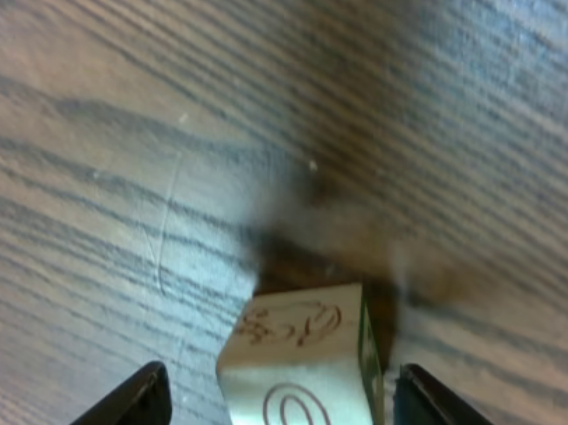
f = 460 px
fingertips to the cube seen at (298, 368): 0.5 inches
